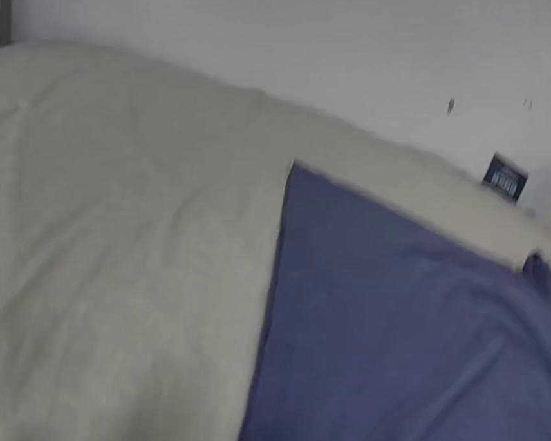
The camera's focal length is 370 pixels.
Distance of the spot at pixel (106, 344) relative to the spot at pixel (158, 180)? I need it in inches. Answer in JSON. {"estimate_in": 8.8}
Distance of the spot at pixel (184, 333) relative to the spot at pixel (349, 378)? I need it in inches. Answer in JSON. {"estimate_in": 5.1}
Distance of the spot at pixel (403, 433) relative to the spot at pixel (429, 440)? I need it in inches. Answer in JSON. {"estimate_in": 1.1}
